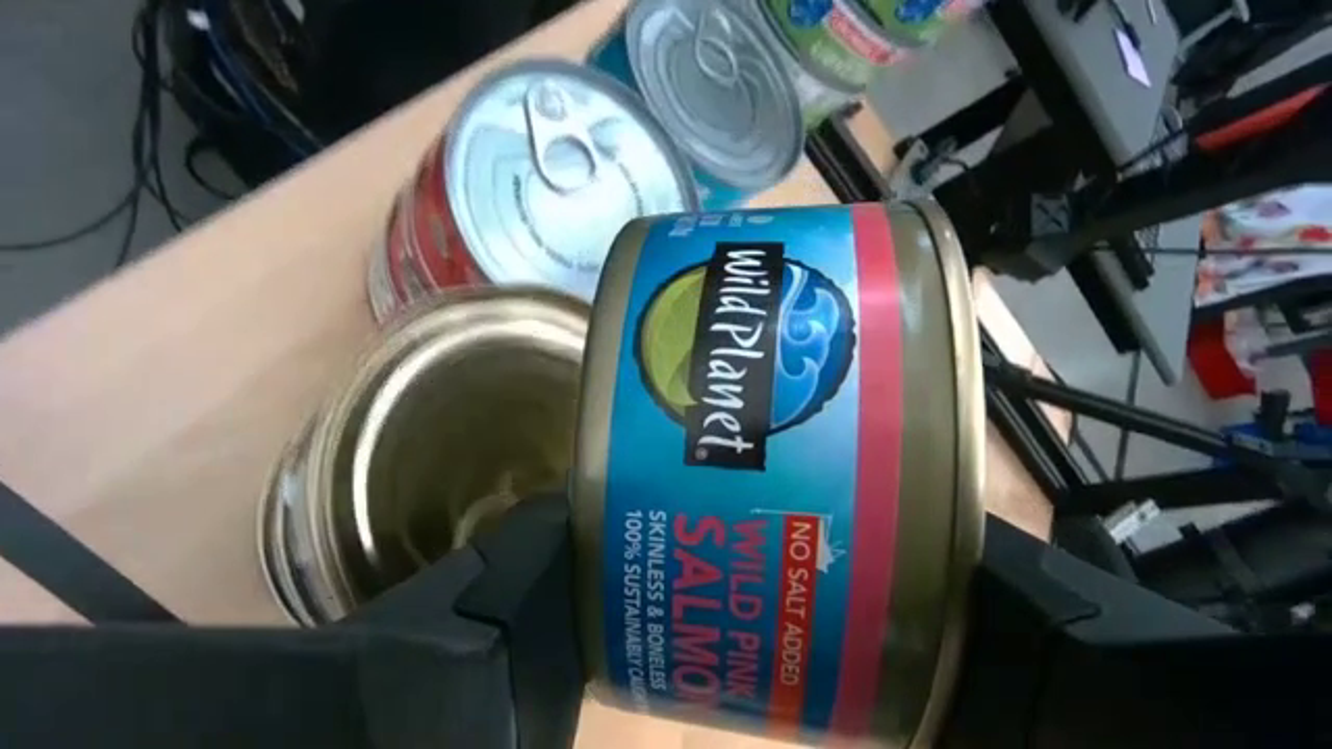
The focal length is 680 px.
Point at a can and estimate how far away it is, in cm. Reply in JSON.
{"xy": [779, 471], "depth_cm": 7.3}
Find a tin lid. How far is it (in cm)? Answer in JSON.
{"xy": [562, 157], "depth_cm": 20.7}
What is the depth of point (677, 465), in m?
0.075
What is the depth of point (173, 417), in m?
0.200
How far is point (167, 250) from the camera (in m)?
0.213
